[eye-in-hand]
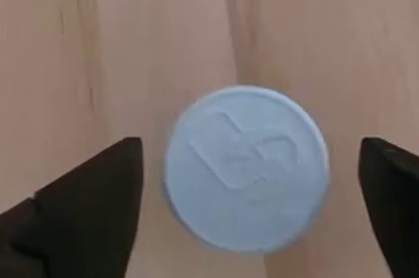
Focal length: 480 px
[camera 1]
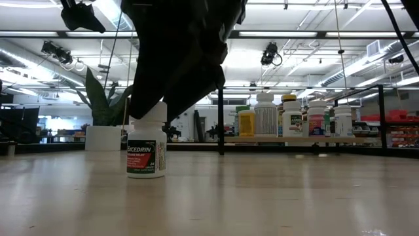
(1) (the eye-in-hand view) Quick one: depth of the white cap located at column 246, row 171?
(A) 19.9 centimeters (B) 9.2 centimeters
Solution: B
